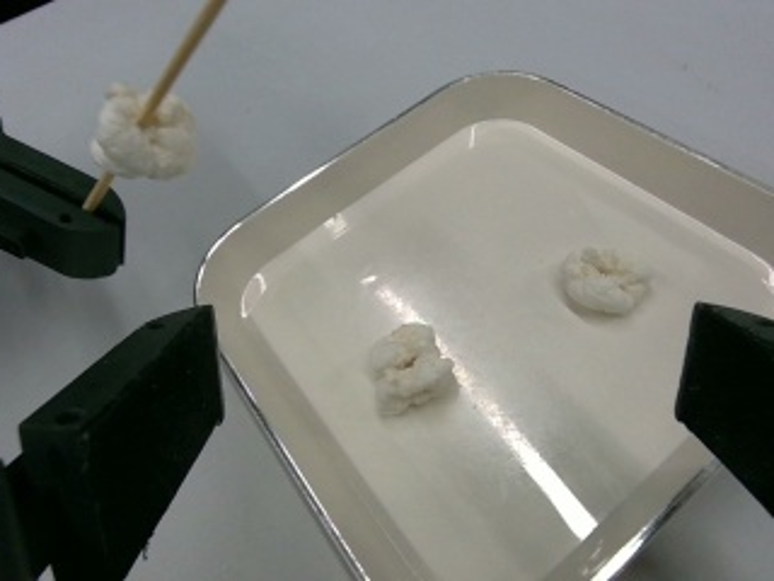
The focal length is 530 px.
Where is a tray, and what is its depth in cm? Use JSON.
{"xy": [516, 482], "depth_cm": 13.2}
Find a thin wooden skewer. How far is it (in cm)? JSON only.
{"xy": [151, 117], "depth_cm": 11.1}
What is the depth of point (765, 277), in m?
0.150
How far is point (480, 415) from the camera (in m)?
0.144
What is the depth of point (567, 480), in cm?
13.0
